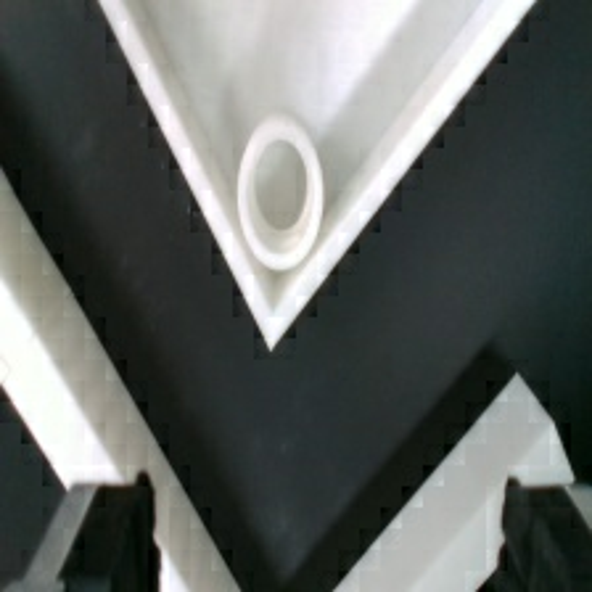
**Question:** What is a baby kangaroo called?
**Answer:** A joey

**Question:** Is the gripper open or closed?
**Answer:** The gripper is open, with its two fingers far apart.

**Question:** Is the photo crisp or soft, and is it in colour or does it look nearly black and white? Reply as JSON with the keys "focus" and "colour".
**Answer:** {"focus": "soft", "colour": "nearly black and white"}

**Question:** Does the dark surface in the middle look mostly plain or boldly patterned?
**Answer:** Mostly plain

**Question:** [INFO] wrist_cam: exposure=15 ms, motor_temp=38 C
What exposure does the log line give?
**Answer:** The log line gives an exposure of 15 ms.

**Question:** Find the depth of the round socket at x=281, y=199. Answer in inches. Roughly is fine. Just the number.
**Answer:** 7

